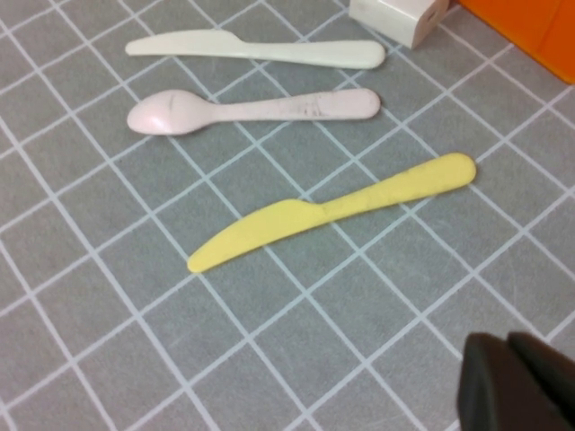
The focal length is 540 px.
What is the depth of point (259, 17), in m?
0.396
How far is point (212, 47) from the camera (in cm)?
38.4
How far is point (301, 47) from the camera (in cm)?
37.8
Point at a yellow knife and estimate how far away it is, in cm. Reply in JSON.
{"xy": [447, 172], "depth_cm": 32.6}
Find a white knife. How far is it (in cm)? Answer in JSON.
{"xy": [346, 54], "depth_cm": 37.1}
